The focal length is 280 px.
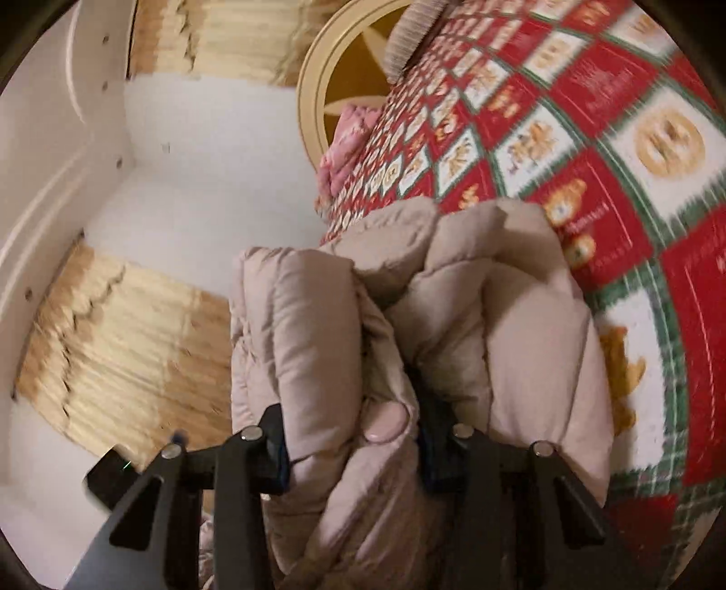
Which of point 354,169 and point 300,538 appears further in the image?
point 354,169

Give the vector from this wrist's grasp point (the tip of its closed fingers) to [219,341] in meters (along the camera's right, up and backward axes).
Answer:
(-0.894, -0.185, -1.541)

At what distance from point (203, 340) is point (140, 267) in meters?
0.772

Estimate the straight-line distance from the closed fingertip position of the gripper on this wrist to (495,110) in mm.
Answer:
309

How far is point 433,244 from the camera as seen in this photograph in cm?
9.9

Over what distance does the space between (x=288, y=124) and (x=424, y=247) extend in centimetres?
196.4

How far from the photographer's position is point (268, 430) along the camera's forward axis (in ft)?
0.268

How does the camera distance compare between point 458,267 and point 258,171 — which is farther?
point 258,171

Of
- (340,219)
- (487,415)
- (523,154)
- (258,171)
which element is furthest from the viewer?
(258,171)

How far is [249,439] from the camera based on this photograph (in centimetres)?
7.6

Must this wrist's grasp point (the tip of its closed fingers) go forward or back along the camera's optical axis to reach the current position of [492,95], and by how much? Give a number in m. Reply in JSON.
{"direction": "forward", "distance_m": 0.097}

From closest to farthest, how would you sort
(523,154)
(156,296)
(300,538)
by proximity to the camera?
(300,538), (523,154), (156,296)

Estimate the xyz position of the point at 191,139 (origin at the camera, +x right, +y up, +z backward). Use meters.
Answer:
(-1.316, 1.359, -1.648)

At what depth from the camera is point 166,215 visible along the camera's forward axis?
182.3 cm

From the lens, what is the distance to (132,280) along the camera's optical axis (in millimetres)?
1514

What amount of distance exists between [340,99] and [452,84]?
1286 mm

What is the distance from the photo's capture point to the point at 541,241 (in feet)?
0.364

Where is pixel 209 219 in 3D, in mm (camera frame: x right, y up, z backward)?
(-1185, 719, -1970)

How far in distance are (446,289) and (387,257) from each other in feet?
0.081

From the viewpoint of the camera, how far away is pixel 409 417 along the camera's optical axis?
79 mm

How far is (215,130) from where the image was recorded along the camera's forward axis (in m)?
1.596

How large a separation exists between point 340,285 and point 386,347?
1.03 inches

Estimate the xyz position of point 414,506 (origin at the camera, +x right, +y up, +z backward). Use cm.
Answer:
(1.8, -6.0, -6.8)

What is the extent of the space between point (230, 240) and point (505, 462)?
2.252 metres

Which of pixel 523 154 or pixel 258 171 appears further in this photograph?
pixel 258 171

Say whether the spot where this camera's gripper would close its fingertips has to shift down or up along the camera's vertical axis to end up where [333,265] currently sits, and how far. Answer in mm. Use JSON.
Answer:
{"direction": "up", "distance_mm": 51}

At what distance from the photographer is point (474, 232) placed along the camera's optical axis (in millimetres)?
96
